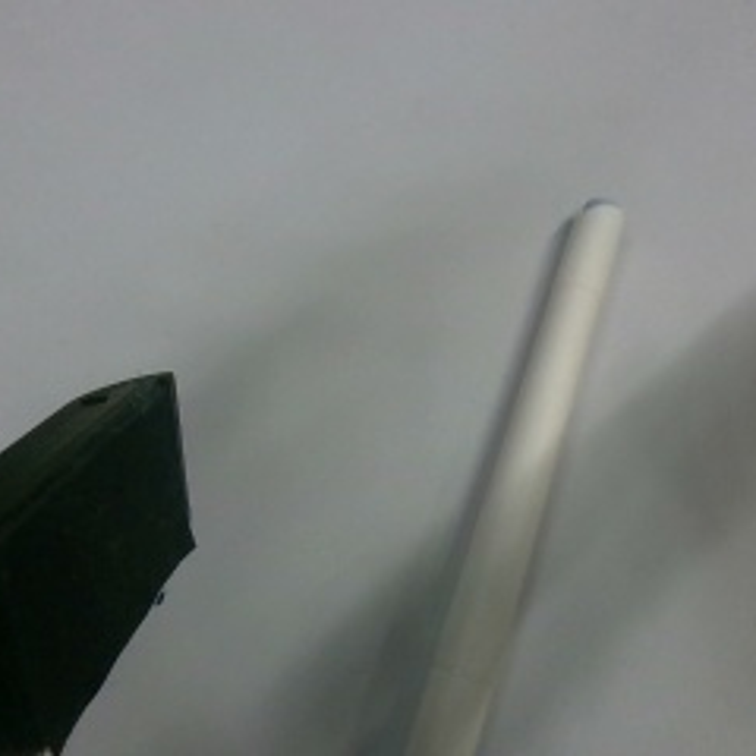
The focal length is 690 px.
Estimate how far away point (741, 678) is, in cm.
14.3
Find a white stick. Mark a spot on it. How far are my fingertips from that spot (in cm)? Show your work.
Where the fingertips would meet: at (496, 424), depth ≈ 11.4 cm
White stick: at (464, 675), depth ≈ 13.5 cm
Forward = object depth - fingertip depth = 13.5 - 11.4 = 2.1 cm
Right of the fingertips ≈ -0.4 cm
Down from the fingertips ≈ 5.1 cm
Straight-line distance = sqrt(forward^2 + right^2 + down^2) = sqrt(2.1^2 + (-0.4)^2 + 5.1^2) = 5.5 cm
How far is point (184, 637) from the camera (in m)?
0.139
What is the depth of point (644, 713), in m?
0.139
